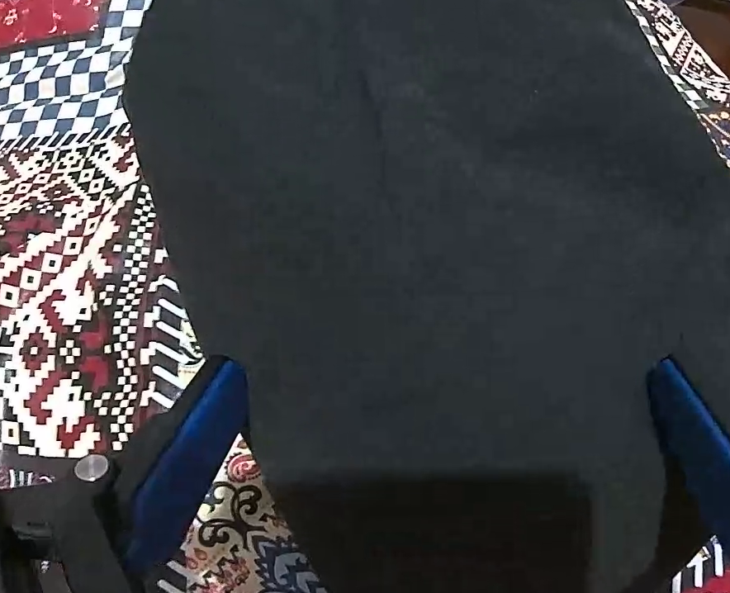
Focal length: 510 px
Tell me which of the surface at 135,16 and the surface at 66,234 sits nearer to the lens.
The surface at 66,234

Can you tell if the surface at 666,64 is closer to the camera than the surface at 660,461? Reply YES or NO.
NO

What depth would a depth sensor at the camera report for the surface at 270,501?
Approximately 0.161 m

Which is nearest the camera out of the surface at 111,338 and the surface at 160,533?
The surface at 160,533

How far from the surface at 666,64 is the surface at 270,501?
Approximately 0.494 m

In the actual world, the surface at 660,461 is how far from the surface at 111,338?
Approximately 0.189 m

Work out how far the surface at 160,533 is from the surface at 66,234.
Approximately 0.187 m

